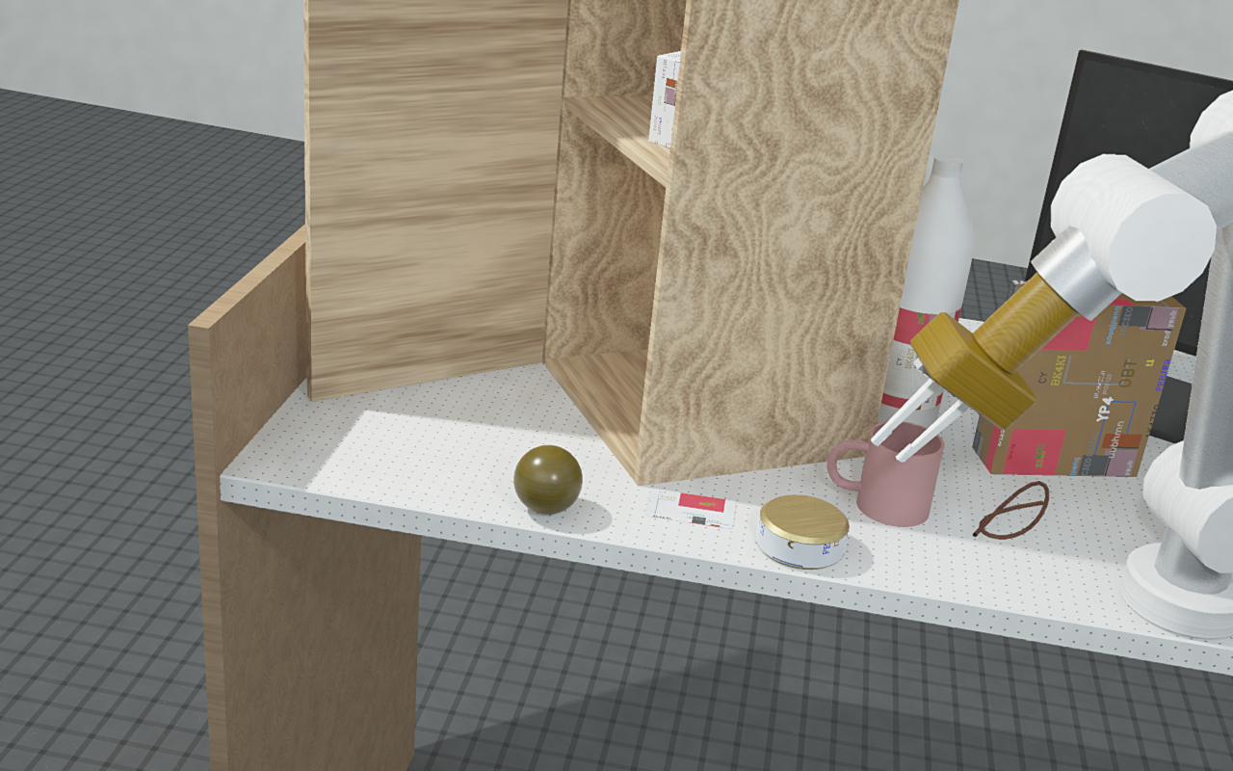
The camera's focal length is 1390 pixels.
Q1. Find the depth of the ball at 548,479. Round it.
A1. Around 1.3 m.

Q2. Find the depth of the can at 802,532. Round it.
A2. Around 1.3 m.

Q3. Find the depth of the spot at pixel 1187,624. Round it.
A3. Around 1.2 m.

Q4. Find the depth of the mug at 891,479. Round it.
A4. Around 1.4 m.

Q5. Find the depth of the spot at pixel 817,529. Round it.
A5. Around 1.3 m.

